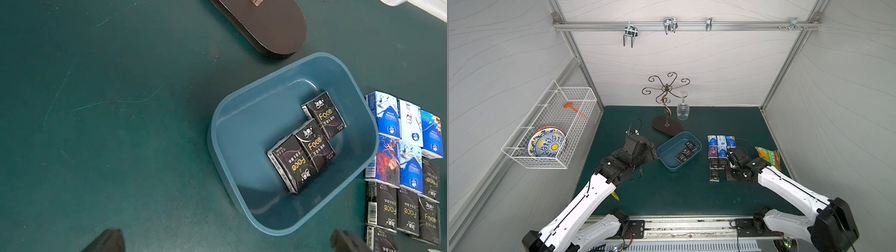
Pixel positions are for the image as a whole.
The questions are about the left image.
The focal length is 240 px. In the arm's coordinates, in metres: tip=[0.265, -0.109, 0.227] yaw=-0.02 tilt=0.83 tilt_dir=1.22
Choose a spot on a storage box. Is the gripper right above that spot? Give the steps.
Storage box: at (245, 125)
Spot straight below the gripper: (168, 209)
Offset right in the picture ≈ 0.102 m
Offset up in the picture ≈ 0.106 m
Picture right, in the arm's axes = (cos(yaw), sin(yaw)) = (cos(-0.02), sin(-0.02)) = (1.000, -0.020)
Picture up, in the arm's axes = (-sin(yaw), cos(yaw)) = (0.020, 1.000)
Move = offset right × picture right + offset up × picture up = 0.102 × (1.000, -0.020) + 0.106 × (0.020, 1.000) = (0.104, 0.104) m
Target = tip + move = (0.265, -0.109) + (0.104, 0.104) = (0.369, -0.005) m
Length of the move = √(0.104² + 0.104²) = 0.147 m
Lined up (within 0.02 m)? 0.147 ≥ 0.02, so no
